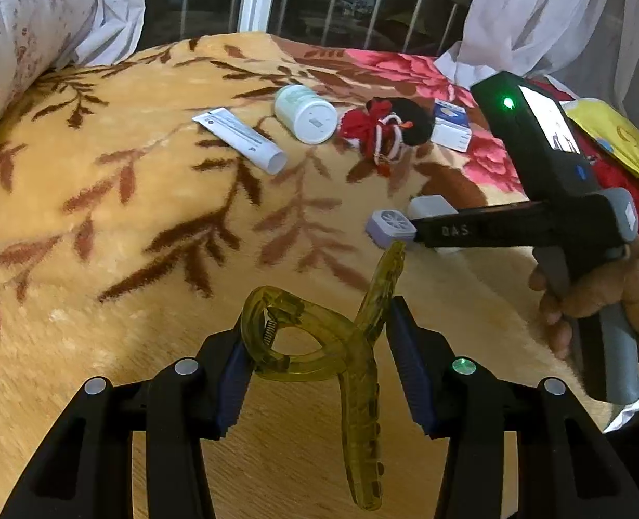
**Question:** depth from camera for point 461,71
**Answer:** 0.541 m.

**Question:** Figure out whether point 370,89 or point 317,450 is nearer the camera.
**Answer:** Point 317,450.

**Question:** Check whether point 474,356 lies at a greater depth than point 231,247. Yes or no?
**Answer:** No.

